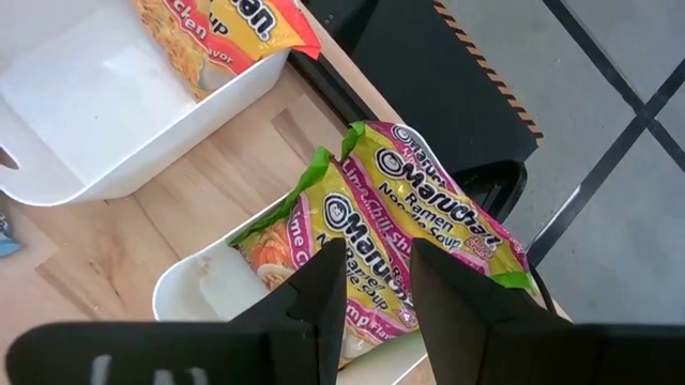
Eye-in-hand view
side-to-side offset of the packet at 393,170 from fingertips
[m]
right 0.019 m

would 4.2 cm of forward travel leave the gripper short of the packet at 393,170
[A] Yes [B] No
[A]

